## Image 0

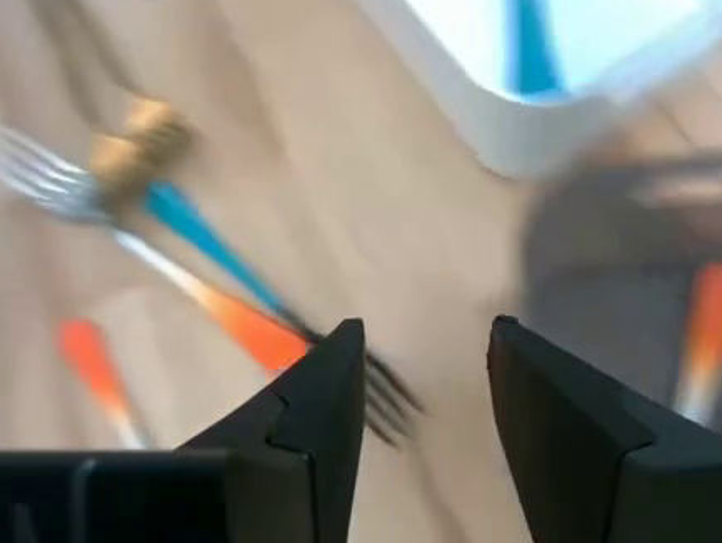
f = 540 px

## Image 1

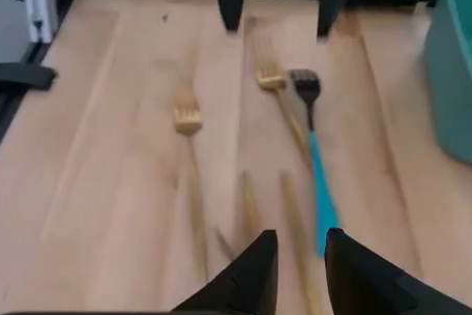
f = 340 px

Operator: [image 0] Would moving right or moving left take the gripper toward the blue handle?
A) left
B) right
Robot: A
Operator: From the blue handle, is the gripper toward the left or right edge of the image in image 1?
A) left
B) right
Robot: A
